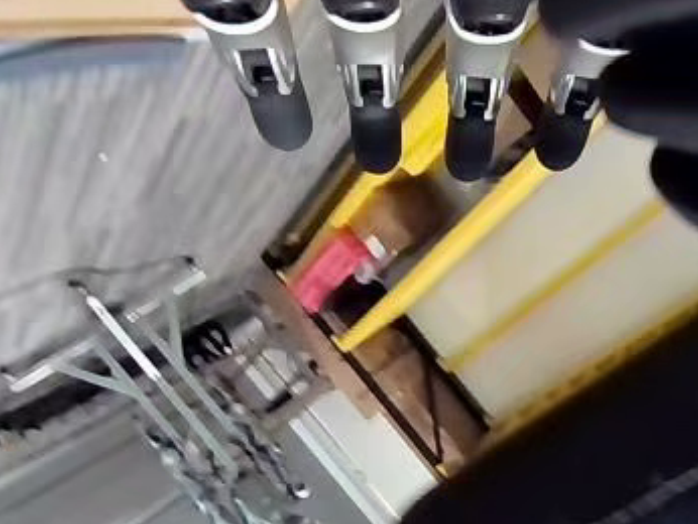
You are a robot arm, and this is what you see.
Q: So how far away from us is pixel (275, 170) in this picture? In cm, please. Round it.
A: It's roughly 237 cm from the lens.
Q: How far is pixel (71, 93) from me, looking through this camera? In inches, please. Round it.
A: 55 in, roughly.
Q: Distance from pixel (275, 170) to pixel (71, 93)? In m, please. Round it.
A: About 1.01 m apart.
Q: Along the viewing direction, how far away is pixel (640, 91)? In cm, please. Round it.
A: Somewhere near 10 cm.
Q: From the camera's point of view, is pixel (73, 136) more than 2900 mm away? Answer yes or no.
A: no
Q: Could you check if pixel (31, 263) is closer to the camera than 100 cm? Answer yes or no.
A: no
